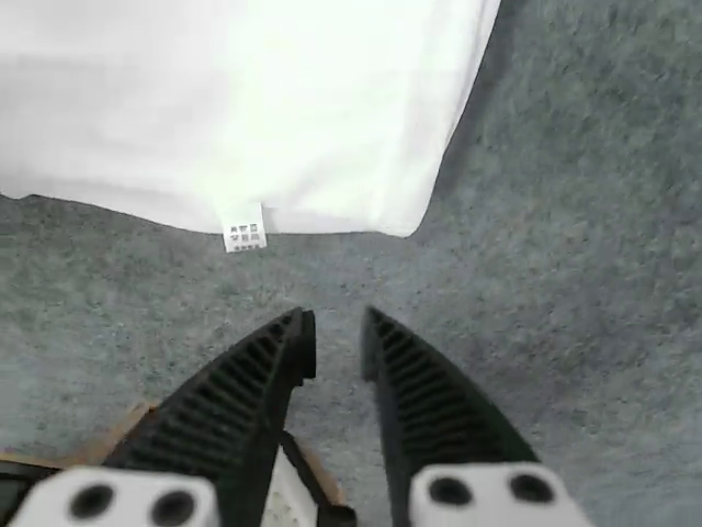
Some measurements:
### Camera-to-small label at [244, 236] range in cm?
19.8

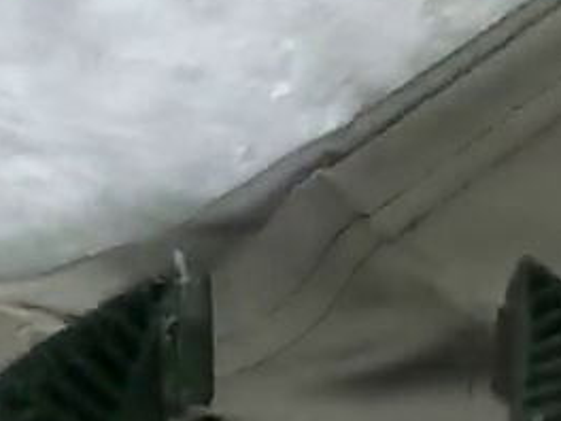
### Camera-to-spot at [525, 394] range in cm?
10.1

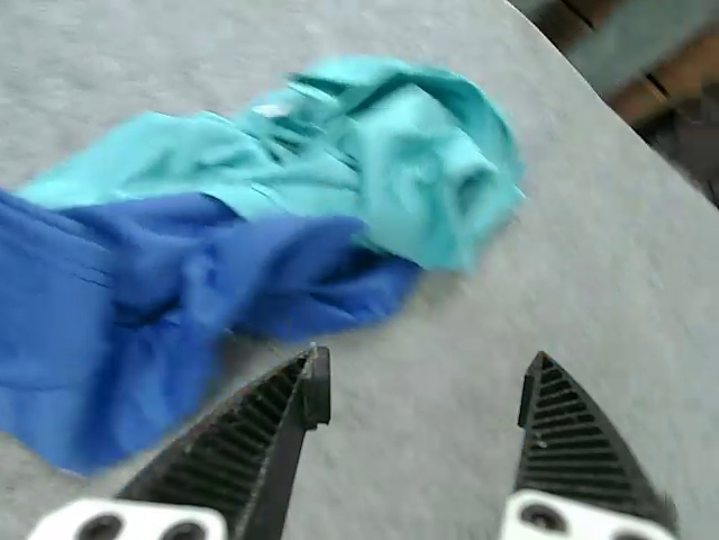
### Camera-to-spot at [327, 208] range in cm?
29.6

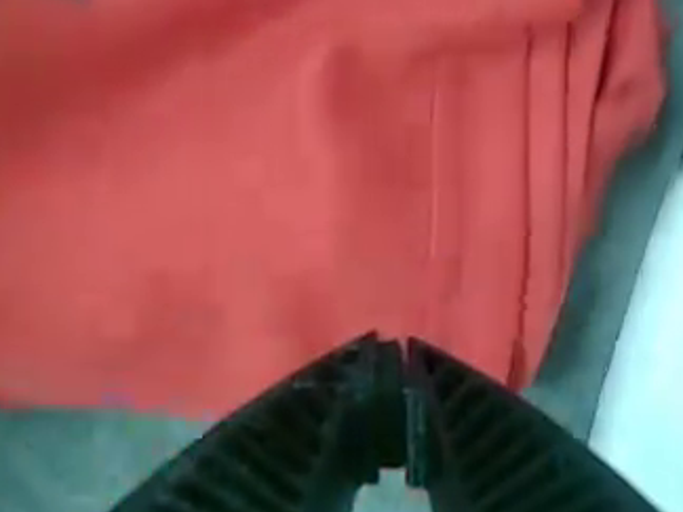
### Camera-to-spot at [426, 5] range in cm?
16.9

